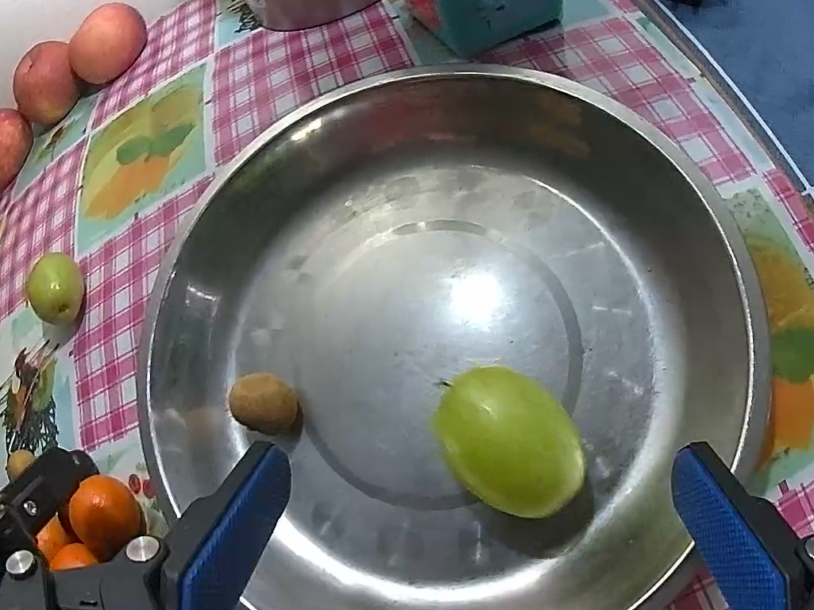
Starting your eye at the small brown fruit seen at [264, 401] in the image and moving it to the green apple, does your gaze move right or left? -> Right.
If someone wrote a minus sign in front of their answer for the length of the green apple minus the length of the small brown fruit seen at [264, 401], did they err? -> Yes.
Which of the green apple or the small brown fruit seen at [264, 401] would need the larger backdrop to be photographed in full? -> The green apple.
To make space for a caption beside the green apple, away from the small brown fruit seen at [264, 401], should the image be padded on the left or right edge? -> Right.
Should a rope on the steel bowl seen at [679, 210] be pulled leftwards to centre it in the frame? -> Yes.
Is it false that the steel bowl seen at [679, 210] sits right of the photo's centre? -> No.
